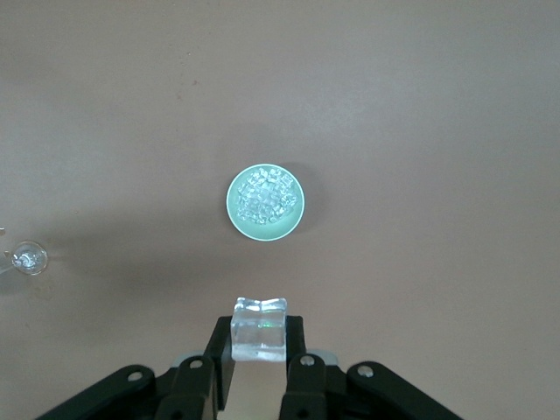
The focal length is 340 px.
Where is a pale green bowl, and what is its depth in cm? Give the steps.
Position in the image: (271, 231)
Opposite edges: (227, 202), (304, 202)
Apparent span = 304 − 227 = 77 px
Real span ≈ 13.4 cm
Distance from the camera = focal length × real span / apparent span = 340 × 13.4 / 77 = 59.2 cm
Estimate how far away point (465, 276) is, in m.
0.655
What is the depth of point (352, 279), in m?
0.660
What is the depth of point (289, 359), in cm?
12.2
